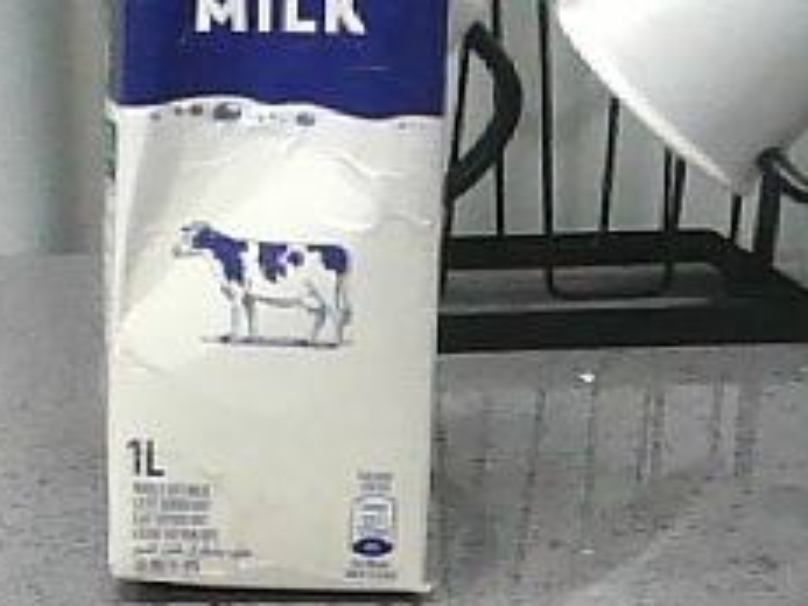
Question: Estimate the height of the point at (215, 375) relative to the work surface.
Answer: ~0.06 meters

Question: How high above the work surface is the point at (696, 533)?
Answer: ~0.00 meters

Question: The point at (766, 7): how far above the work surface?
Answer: ~0.11 meters

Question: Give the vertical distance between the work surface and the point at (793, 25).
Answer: ~0.11 meters

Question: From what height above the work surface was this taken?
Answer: ~0.16 meters

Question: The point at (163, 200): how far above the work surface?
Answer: ~0.10 meters

